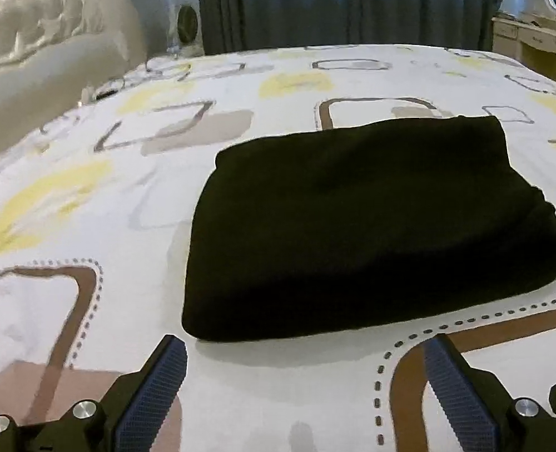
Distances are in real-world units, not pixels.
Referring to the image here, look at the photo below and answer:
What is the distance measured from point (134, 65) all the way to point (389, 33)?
2.280 m

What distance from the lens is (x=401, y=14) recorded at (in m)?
2.507

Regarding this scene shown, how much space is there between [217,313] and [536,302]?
24.9 centimetres

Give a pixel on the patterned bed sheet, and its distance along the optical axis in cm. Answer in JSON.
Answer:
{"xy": [43, 321], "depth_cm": 25.8}

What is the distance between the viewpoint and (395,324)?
0.726 feet

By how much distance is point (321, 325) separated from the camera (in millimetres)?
221

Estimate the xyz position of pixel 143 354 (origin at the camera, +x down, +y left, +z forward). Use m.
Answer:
(0.093, 0.101, 0.227)

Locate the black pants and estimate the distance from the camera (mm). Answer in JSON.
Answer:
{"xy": [371, 226], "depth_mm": 231}

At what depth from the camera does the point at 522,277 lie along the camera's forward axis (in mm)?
219

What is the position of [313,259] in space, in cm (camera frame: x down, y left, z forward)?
(2.0, -2.2, 20.8)

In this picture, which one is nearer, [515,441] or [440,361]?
[515,441]

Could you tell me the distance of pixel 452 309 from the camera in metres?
0.223

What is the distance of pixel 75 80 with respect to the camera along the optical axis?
1.012m

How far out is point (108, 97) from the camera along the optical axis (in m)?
1.012

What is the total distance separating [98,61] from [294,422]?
1.462 meters

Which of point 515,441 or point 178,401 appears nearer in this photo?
point 515,441

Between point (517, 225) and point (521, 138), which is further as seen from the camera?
point (521, 138)

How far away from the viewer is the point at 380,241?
213mm

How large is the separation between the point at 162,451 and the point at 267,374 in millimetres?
86
